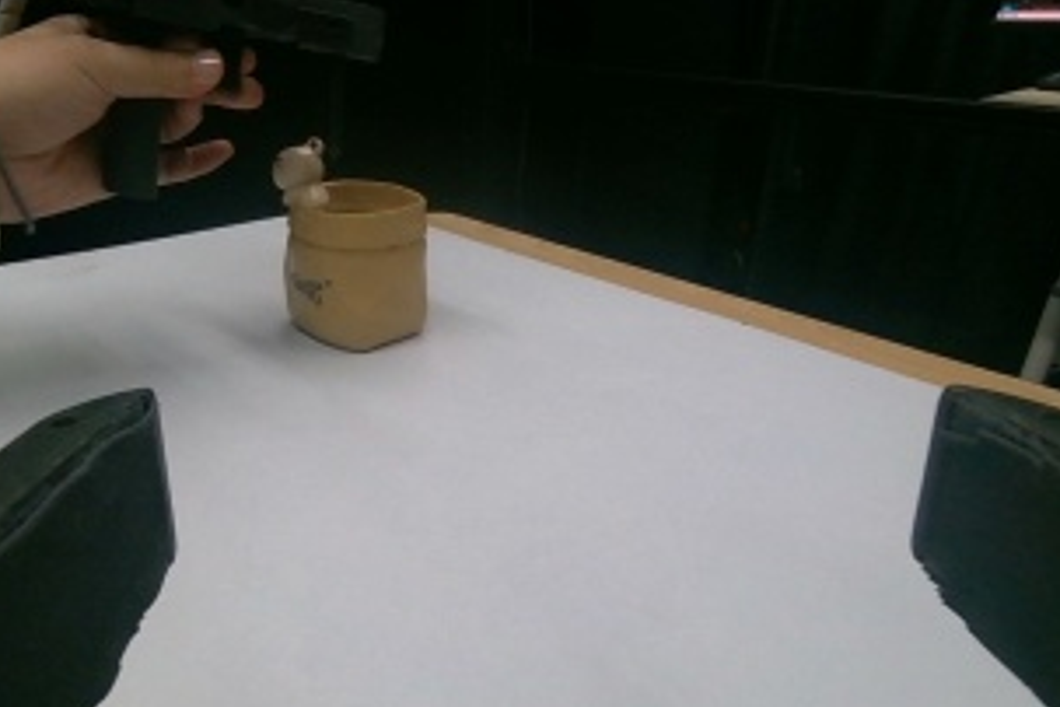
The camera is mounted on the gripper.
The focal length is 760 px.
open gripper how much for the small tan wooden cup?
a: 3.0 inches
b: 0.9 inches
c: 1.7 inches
a: 3.0 inches
